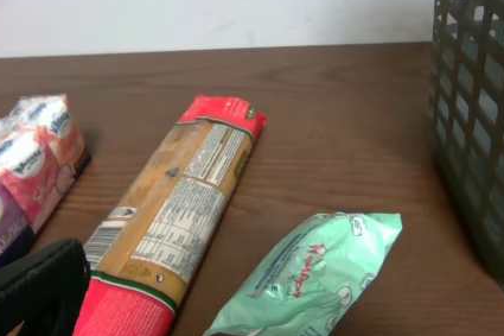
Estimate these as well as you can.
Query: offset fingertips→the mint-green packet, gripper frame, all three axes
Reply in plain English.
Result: Looks like 2.6 cm right, 10.4 cm down and 9.2 cm forward.
